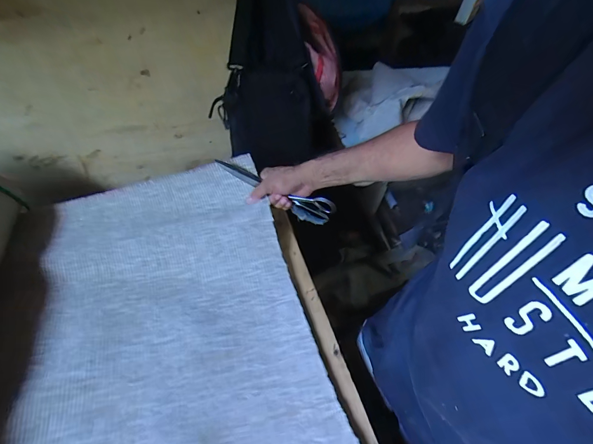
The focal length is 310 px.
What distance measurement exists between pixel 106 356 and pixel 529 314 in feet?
1.761

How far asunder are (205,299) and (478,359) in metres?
0.420

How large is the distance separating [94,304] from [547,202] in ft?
1.992

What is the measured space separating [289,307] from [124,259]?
30.8 cm

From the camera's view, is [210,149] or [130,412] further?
[210,149]

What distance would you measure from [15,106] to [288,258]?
0.558 meters

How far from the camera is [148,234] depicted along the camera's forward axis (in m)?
0.555

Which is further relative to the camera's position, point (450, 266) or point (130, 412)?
point (130, 412)

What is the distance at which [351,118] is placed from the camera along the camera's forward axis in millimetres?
960

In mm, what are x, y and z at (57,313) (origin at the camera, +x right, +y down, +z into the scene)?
(-393, 150, 502)

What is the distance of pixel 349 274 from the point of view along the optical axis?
1.278m

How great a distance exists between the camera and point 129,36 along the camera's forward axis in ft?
1.761

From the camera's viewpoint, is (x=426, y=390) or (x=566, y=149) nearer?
(x=566, y=149)

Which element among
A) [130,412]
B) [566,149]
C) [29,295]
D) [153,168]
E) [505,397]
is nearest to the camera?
[566,149]

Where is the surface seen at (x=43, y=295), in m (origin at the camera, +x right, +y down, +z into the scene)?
(-0.424, 0.123, 0.514)

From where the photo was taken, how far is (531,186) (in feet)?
0.637

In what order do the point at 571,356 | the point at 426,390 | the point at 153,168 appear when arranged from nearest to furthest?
the point at 571,356, the point at 426,390, the point at 153,168

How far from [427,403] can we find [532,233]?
250 mm

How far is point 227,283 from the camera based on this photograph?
55.6 cm

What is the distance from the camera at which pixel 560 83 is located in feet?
0.571

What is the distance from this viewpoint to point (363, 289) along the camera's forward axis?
127.0 cm

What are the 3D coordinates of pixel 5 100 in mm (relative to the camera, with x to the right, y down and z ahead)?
(-500, -209, 526)

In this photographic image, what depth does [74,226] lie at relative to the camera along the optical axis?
584 mm
